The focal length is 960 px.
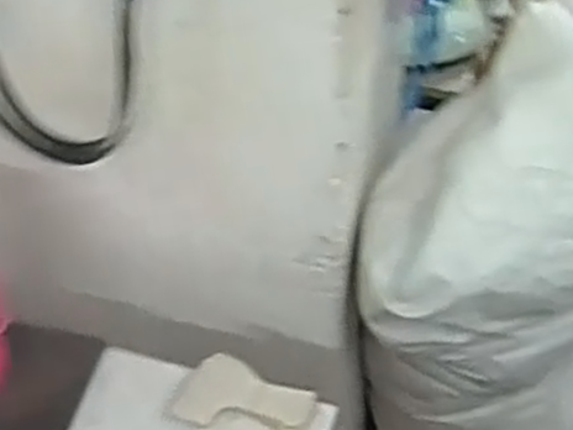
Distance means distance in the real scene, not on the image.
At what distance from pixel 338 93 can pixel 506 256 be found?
272 millimetres

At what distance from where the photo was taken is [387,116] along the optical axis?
135.1 centimetres

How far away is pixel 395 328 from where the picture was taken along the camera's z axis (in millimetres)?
1180

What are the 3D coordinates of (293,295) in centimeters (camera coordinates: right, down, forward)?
(0.9, 10.3, 124.5)

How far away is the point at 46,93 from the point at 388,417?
99.5 cm

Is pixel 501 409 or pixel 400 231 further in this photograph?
pixel 501 409

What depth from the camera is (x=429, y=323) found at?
45.01 inches

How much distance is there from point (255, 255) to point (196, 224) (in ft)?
0.268

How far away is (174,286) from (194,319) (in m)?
0.056

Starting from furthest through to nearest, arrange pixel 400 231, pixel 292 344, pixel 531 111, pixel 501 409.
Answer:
pixel 501 409 > pixel 292 344 > pixel 400 231 > pixel 531 111

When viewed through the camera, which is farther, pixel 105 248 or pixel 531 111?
pixel 105 248

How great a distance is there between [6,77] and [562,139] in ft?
2.064

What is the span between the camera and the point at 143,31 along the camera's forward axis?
1.006 meters

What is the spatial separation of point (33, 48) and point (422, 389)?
72.3 centimetres

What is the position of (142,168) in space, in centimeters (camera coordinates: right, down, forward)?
(-17.4, -5.7, 116.1)

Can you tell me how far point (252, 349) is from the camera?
1328 millimetres

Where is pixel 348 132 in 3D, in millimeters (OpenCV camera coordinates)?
(69, -91, 1053)

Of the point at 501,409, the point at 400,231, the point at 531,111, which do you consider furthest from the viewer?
the point at 501,409

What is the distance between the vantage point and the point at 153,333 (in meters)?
1.348

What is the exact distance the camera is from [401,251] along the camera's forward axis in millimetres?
1166

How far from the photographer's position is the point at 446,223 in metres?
1.085

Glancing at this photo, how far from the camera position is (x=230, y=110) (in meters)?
1.051

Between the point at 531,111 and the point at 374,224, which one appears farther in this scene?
the point at 374,224
